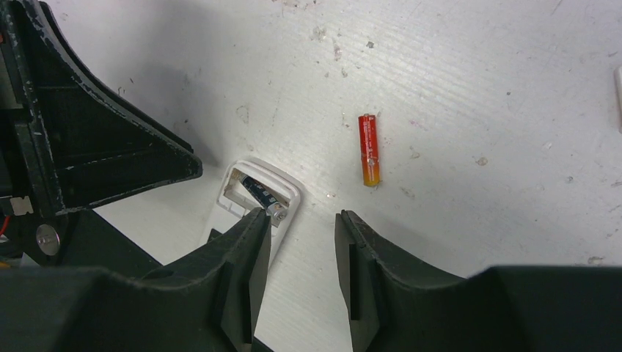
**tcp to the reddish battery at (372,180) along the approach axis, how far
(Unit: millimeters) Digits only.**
39

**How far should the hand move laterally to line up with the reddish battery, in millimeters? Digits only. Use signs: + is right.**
+41

